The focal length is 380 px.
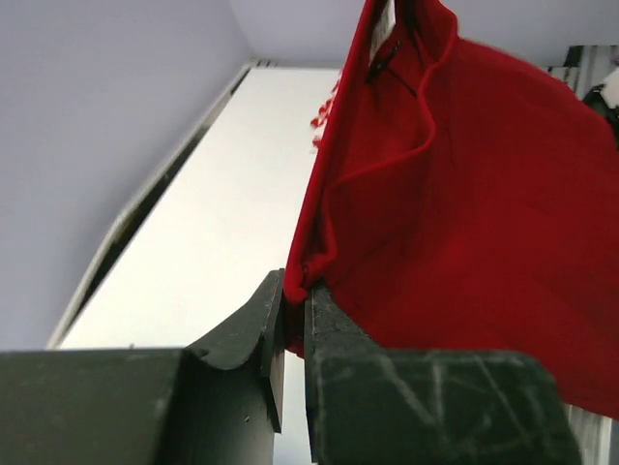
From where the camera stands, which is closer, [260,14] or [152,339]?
[152,339]

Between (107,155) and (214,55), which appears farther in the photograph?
(214,55)

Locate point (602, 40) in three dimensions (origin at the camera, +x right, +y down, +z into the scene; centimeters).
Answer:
(52.3, -35.6, 67.7)

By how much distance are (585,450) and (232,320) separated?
0.493m

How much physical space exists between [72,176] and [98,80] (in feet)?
0.582

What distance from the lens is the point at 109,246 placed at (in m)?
0.770

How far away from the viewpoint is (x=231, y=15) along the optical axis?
0.893 metres

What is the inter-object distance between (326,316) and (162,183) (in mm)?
808

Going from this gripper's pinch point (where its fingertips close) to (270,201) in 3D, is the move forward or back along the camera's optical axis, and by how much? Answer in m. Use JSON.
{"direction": "forward", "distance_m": 0.552}

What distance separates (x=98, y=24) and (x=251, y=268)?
1.605ft

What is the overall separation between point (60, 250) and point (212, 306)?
1.083 ft

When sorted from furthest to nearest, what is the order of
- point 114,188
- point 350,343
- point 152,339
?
point 114,188
point 152,339
point 350,343

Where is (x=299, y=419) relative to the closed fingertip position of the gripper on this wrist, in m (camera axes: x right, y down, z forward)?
(-0.011, 0.225, 0.351)

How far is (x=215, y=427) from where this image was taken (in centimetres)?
4.9

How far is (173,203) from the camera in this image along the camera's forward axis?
766 millimetres

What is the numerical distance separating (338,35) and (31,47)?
0.606 metres

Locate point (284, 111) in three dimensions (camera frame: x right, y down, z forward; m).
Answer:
(-0.059, -0.271, 0.815)

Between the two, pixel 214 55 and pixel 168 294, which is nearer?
pixel 168 294

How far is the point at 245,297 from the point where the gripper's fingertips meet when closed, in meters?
0.482

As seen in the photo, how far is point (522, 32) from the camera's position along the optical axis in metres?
0.713

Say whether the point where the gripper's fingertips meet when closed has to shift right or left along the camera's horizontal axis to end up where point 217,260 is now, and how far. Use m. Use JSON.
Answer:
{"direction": "left", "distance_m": 0.162}

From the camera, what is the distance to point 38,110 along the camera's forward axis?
0.594 meters

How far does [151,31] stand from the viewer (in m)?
0.727

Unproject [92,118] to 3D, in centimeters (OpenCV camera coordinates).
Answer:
(-39.8, -21.6, 67.9)

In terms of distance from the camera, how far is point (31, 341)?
69.1cm

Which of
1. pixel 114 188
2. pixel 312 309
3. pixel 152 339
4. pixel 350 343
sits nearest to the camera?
pixel 350 343

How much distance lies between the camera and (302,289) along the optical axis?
4.90 inches
